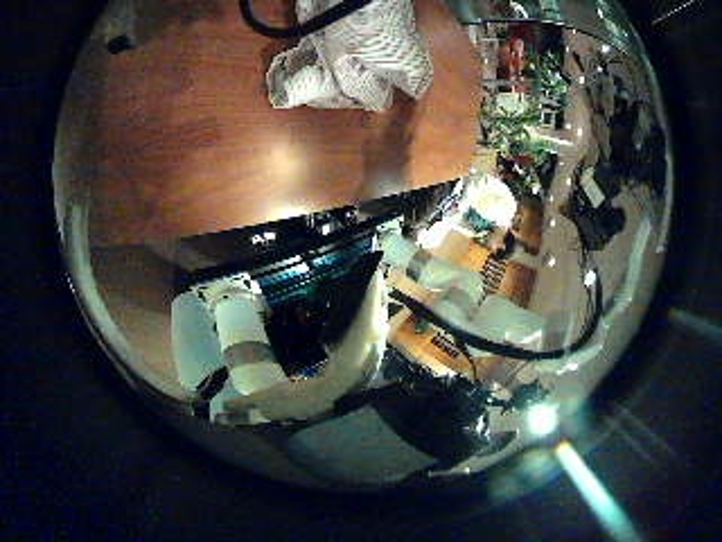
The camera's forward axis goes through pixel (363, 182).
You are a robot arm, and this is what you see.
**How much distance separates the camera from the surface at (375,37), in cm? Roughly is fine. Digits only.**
12

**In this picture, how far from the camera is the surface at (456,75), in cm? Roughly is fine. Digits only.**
47

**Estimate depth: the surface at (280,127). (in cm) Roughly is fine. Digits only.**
21

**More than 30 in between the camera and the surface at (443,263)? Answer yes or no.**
no

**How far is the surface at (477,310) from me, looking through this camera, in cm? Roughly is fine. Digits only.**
26

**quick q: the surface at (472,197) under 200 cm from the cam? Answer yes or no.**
yes

